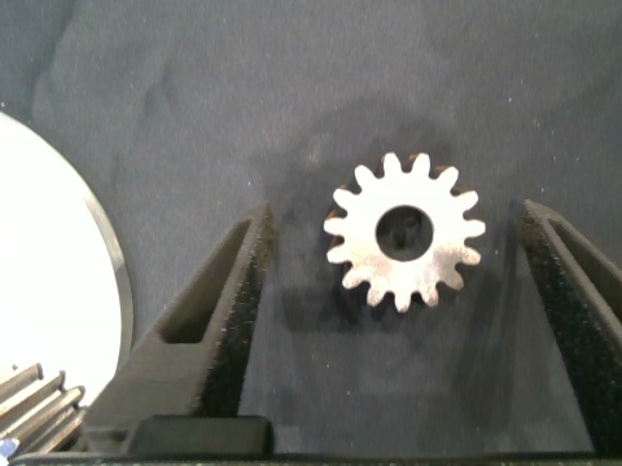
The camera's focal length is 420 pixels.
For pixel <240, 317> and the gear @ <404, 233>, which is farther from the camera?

The gear @ <404, 233>.

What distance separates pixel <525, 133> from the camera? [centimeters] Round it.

12 cm.

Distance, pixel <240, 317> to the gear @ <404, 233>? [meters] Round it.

0.06 m.

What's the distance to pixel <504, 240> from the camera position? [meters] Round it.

0.13 m.

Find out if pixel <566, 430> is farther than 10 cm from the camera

Yes.

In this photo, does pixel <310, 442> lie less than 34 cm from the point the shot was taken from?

Yes.

